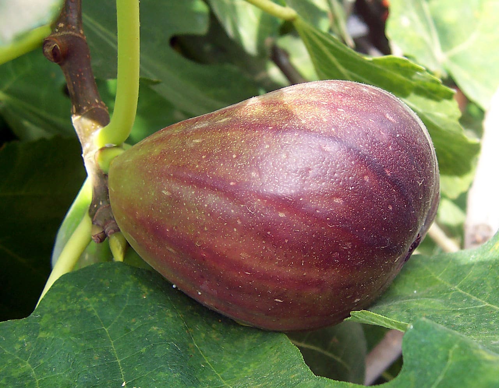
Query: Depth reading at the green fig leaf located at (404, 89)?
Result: 0.173 metres.
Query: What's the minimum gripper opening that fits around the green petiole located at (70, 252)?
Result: 0.003 metres.
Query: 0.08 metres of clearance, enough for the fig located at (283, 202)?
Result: Yes.
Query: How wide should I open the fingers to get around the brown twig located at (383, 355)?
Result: 0.006 metres.
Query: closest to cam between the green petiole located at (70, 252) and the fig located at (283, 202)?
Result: The fig.
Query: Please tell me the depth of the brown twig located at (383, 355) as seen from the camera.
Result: 0.181 metres.
